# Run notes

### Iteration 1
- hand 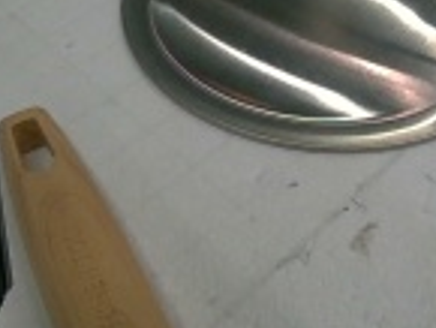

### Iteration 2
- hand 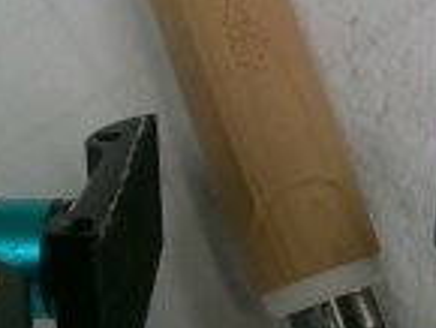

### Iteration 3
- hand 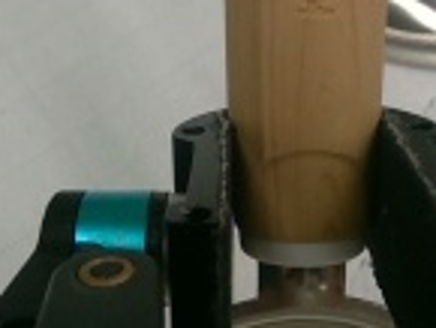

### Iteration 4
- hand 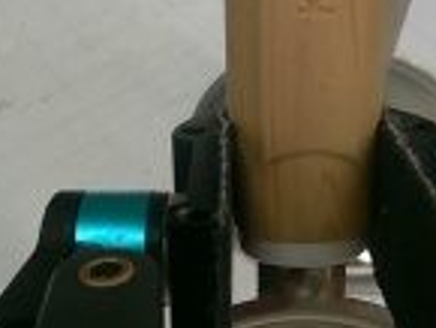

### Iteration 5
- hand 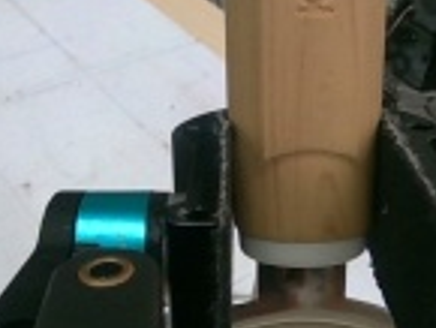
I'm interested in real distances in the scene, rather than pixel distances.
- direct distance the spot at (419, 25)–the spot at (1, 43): 139.7 centimetres.
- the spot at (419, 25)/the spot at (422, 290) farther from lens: The spot at (419, 25).
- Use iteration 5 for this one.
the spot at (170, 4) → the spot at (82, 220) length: 71.4 centimetres.
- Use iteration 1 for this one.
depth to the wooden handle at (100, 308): 14.2 centimetres.
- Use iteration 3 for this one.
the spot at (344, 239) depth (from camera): 9.8 centimetres.
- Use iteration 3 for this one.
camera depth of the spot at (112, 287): 6.6 centimetres.
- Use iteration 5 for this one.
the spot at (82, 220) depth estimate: 8.2 centimetres.
